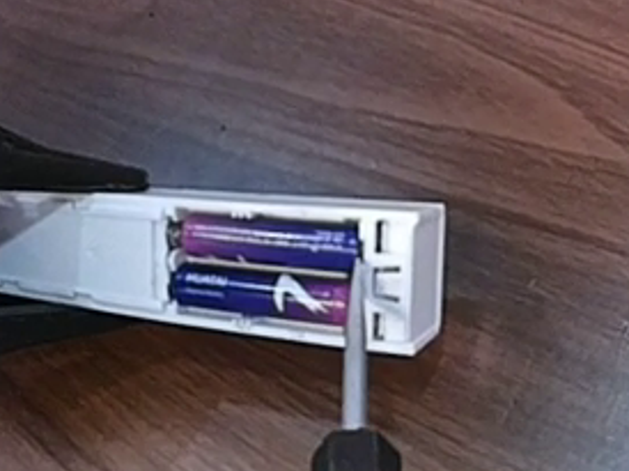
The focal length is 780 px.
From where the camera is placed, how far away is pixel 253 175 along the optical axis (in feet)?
0.764

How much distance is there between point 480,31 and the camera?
0.741 ft

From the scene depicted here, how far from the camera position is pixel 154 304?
178mm

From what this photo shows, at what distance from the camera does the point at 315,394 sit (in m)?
0.201

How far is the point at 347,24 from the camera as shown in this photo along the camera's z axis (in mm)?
243

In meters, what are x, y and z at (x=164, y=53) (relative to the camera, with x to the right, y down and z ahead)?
(-0.053, -0.063, 0.265)

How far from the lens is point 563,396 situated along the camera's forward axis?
0.179 m

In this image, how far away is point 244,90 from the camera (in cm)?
24.7

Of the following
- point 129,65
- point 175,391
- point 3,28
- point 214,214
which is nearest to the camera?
point 214,214

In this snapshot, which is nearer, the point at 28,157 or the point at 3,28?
the point at 28,157

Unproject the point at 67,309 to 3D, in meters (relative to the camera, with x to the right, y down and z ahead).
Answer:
(-0.061, 0.018, 0.186)

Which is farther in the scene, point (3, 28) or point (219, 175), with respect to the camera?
point (3, 28)

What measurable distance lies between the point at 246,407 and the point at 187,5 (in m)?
0.147

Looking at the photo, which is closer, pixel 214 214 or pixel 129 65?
pixel 214 214

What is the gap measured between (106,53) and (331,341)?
16.5 cm

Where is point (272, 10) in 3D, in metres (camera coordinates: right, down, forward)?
(-0.015, -0.076, 0.256)

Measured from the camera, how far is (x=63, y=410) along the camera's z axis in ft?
0.736

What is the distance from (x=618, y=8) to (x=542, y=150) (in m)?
0.053

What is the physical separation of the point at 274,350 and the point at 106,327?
1.81 inches

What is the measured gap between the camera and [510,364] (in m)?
0.187

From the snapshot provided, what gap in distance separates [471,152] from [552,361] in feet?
0.206

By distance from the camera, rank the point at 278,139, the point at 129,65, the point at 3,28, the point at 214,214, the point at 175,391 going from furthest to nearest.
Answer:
the point at 3,28 > the point at 129,65 > the point at 278,139 > the point at 175,391 > the point at 214,214
